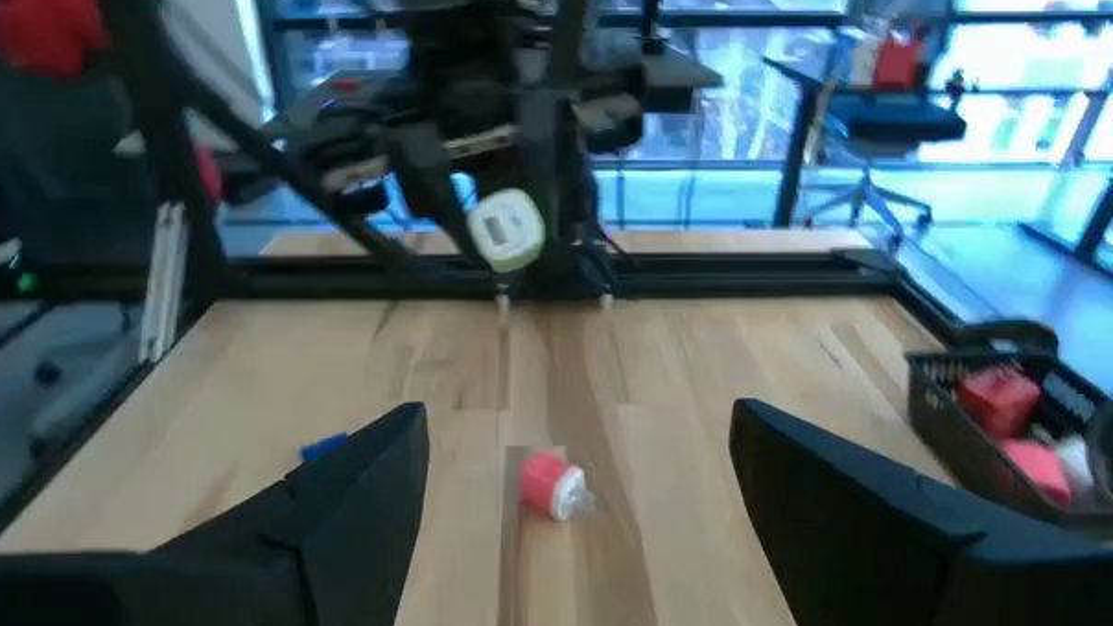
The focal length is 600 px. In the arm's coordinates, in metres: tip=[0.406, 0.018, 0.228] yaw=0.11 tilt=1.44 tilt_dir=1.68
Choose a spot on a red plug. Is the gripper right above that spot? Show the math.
Red plug: at (999, 393)
Spot straight below the gripper: below the image
Offset right in the image ~ 0.302 m
Offset up in the image ~ 0.242 m
Image right, in the arm's axes = (cos(yaw), sin(yaw)) = (cos(0.11), sin(0.11)) = (0.994, 0.110)
Image up, in the arm's axes = (-sin(yaw), cos(yaw)) = (-0.110, 0.994)
Move = offset right * image right + offset up * image up = 0.302 * (0.994, 0.110) + 0.242 * (-0.110, 0.994) = (0.274, 0.274) m
Target = tip + move = (0.406, 0.018) + (0.274, 0.274) = (0.680, 0.292) m
Distance to move = sqrt(0.274**2 + 0.274**2) = 0.387 m
Lined up (within 0.02 m)? 0.387 >= 0.02, so no
